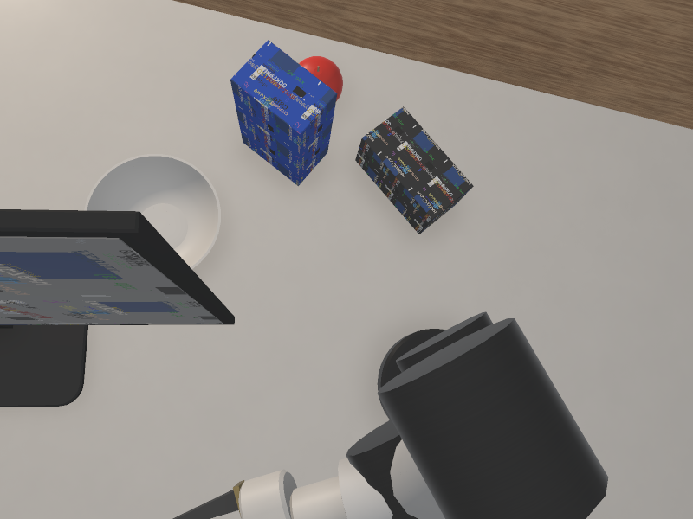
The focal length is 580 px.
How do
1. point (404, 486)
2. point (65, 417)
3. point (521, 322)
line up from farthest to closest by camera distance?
1. point (521, 322)
2. point (65, 417)
3. point (404, 486)

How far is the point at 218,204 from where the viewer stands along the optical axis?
2.250 feet

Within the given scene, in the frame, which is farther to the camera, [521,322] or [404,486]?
[521,322]

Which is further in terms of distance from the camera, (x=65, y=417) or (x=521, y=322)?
(x=521, y=322)

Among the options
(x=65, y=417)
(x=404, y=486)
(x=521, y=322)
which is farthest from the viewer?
(x=521, y=322)

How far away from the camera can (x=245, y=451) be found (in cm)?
68.4

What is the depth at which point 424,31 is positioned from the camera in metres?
1.208

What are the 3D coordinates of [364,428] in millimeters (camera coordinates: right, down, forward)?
(22, 206, 702)

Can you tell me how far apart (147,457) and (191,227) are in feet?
0.913

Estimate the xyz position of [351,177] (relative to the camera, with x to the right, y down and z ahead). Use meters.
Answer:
(0.006, -0.109, 0.765)

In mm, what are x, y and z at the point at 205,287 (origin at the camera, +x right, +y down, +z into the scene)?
(-91, 18, 372)

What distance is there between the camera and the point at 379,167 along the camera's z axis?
0.714 meters

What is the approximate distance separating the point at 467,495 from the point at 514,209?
0.513 m

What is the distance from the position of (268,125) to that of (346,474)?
373mm

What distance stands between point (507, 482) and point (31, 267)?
271 mm

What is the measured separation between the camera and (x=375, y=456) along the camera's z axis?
0.491 meters

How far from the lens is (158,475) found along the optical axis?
0.669 m

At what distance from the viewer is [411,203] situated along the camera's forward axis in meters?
0.708

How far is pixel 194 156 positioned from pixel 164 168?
0.175ft

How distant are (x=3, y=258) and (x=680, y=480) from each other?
2.604 feet

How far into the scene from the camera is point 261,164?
0.757 metres

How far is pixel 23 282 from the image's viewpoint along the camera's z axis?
1.001 feet
